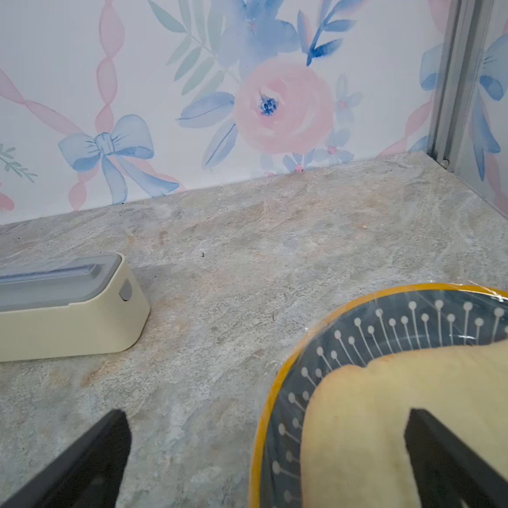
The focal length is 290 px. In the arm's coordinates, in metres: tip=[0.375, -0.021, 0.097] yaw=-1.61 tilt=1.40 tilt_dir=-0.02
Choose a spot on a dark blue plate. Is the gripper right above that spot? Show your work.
Dark blue plate: pixel (393, 314)
Spot straight below the gripper: (293, 490)
Offset right in the image ~ 0.070 m
Offset up in the image ~ 0.087 m
Image right, in the arm's axes = (cos(yaw), sin(yaw)) = (cos(-1.61), sin(-1.61)) = (-0.039, -0.999)
Image up, in the arm's axes = (-sin(yaw), cos(yaw)) = (0.999, -0.039)
Move = offset right * image right + offset up * image up = 0.070 * (-0.039, -0.999) + 0.087 * (0.999, -0.039) = (0.084, -0.073) m
New position = tip + move = (0.375, -0.021) + (0.084, -0.073) = (0.459, -0.094) m
Length of the move = sqrt(0.084**2 + (-0.073)**2) = 0.111 m
Lined up (within 0.02 m)? 0.111 >= 0.02, so no
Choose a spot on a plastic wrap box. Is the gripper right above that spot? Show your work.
Plastic wrap box: pixel (1, 314)
Spot straight below the gripper: (293, 490)
Offset right in the image ~ -0.211 m
Offset up in the image ~ 0.105 m
Image right, in the arm's axes = (cos(yaw), sin(yaw)) = (cos(-1.61), sin(-1.61)) = (-0.039, -0.999)
Image up, in the arm's axes = (-sin(yaw), cos(yaw)) = (0.999, -0.039)
Move = offset right * image right + offset up * image up = -0.211 * (-0.039, -0.999) + 0.105 * (0.999, -0.039) = (0.113, 0.207) m
New position = tip + move = (0.375, -0.021) + (0.113, 0.207) = (0.488, 0.186) m
Length of the move = sqrt(0.113**2 + 0.207**2) = 0.236 m
Lined up (within 0.02 m)? 0.236 >= 0.02, so no
